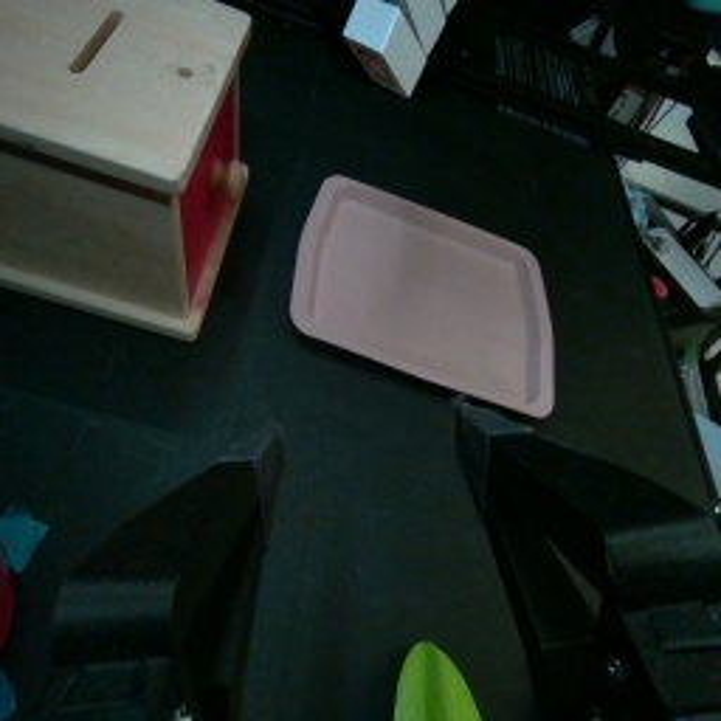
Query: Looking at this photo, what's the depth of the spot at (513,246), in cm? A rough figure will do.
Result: 44 centimeters
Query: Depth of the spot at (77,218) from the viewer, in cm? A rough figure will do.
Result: 26 centimeters
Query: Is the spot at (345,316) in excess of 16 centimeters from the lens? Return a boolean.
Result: true
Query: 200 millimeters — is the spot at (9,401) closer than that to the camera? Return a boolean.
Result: false
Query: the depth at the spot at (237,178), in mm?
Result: 313 millimeters
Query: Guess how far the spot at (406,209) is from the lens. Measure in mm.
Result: 428 millimeters
